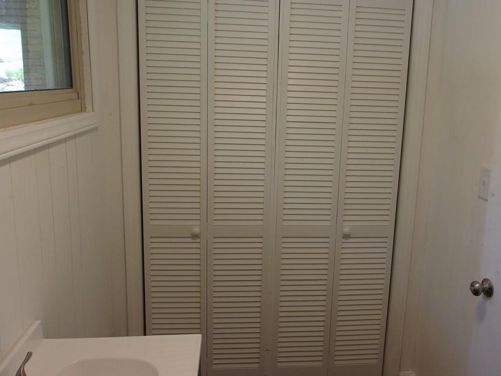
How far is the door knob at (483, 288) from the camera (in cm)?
169.2
